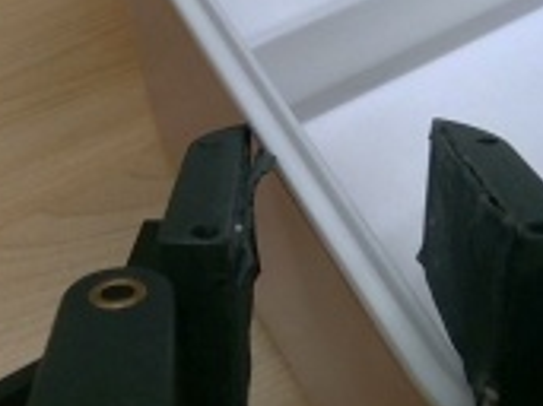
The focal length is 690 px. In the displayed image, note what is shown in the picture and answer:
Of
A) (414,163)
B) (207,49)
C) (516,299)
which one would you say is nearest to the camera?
(516,299)

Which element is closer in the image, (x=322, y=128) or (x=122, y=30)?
(x=322, y=128)

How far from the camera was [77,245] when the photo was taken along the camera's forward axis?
22.9cm

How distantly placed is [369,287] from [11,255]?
0.175 metres

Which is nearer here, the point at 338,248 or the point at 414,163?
the point at 338,248

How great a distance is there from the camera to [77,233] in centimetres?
23.0

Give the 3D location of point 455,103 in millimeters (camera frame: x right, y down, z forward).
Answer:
(35, -19, 131)

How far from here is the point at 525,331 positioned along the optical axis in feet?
0.238

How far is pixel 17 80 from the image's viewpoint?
25.2 centimetres

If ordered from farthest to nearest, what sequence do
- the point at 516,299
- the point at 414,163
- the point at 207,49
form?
the point at 414,163 > the point at 207,49 > the point at 516,299

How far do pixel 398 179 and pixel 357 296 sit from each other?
0.145 feet

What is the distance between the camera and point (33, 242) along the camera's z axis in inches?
8.98

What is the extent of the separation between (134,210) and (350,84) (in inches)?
4.83

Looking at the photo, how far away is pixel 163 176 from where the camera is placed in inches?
9.46

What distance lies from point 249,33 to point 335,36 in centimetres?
1.9

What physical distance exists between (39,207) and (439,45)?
15.1 cm

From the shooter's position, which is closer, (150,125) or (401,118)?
(401,118)

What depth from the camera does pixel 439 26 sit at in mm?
137

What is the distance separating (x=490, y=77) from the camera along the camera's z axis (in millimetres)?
135

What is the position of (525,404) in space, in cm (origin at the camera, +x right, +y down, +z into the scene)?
(2.7, 2.2, 7.6)

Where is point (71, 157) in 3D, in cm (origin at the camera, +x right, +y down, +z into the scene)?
(-7.0, -1.6, 24.1)

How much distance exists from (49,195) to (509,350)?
0.191 metres

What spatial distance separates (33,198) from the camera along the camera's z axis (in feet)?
0.769
